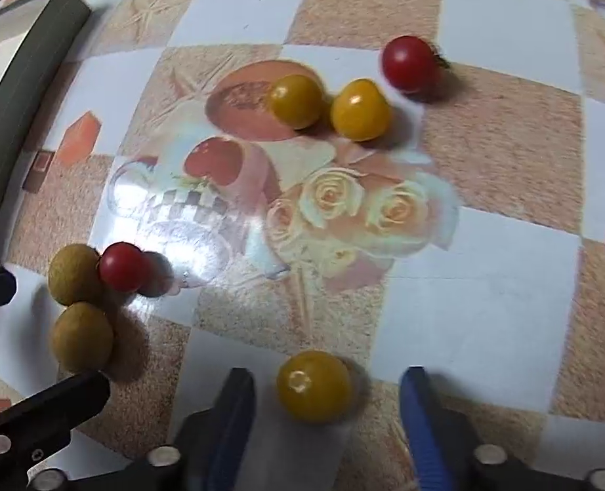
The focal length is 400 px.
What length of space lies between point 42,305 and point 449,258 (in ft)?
0.602

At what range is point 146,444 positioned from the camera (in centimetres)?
13.9

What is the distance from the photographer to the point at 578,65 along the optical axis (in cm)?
13.5

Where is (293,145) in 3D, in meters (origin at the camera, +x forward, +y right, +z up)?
(0.154, -0.004, 0.039)

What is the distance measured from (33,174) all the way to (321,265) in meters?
0.174

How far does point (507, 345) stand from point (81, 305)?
0.157 m

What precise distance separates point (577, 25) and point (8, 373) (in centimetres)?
33.7

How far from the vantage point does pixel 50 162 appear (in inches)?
7.42

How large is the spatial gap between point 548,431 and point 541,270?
5.7cm

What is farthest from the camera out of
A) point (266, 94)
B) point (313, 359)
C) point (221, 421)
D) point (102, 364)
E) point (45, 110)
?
point (45, 110)

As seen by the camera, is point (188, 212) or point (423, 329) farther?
point (188, 212)

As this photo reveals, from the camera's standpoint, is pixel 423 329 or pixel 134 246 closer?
pixel 423 329

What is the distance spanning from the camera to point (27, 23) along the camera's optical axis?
23.0 centimetres

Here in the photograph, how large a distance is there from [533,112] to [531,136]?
0.012 m

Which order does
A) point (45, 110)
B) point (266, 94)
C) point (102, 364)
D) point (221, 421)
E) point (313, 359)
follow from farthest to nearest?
1. point (45, 110)
2. point (266, 94)
3. point (102, 364)
4. point (313, 359)
5. point (221, 421)

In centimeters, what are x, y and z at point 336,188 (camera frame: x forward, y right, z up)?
(14.5, 1.2, 2.1)

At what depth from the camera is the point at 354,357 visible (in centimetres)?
13.0

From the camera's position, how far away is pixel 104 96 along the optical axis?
0.621 ft

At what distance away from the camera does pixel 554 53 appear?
0.456ft

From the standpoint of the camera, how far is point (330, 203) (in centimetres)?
14.4

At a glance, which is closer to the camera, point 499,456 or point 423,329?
point 499,456

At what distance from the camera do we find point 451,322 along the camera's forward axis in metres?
0.125

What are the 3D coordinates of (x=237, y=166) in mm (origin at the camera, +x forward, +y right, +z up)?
(157, -26, 31)
